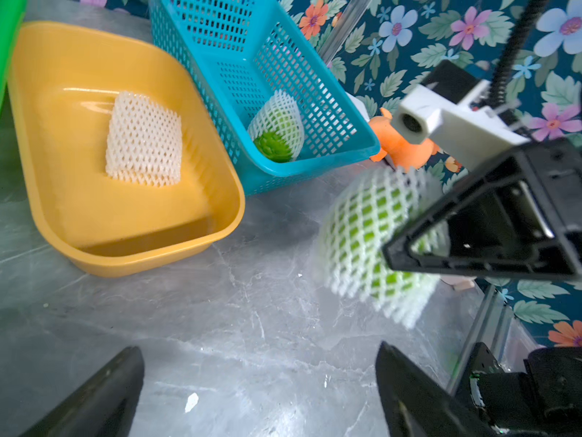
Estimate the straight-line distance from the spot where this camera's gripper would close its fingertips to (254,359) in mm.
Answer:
169

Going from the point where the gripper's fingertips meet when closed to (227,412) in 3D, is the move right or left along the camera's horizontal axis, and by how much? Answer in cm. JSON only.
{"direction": "left", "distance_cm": 4.5}

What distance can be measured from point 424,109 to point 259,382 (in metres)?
0.262

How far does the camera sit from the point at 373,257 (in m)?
0.159

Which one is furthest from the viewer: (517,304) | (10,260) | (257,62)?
(517,304)

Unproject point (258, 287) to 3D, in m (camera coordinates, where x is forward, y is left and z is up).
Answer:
(0.280, 0.039, -0.075)

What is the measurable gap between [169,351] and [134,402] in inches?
5.50

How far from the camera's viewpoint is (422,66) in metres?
0.640

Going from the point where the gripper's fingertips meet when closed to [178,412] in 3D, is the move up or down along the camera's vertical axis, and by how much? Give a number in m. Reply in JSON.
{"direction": "down", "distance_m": 0.095}

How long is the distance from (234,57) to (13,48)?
1.185 ft

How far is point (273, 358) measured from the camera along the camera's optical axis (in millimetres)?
252

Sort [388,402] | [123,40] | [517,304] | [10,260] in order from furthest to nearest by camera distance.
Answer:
[517,304]
[123,40]
[10,260]
[388,402]

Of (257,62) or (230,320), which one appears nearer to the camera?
(230,320)

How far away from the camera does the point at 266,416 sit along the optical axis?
8.80 inches

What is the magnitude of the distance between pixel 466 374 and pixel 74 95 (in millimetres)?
646

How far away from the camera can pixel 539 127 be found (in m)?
0.548

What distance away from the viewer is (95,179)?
0.744ft

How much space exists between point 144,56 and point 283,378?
0.364 m

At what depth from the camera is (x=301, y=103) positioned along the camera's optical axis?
45.5 centimetres

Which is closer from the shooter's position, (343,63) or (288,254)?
(288,254)

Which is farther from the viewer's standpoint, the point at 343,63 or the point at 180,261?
the point at 343,63

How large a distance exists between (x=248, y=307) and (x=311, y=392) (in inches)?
4.15

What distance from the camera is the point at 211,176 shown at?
0.271 metres

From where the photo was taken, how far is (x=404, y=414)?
0.082 meters

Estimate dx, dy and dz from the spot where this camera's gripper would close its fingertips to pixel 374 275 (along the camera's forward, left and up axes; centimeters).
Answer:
(6.8, -6.3, 1.7)

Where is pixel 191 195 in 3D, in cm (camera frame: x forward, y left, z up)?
(28.0, 12.0, 2.5)

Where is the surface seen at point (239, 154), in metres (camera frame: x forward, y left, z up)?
(0.253, 0.055, 0.062)
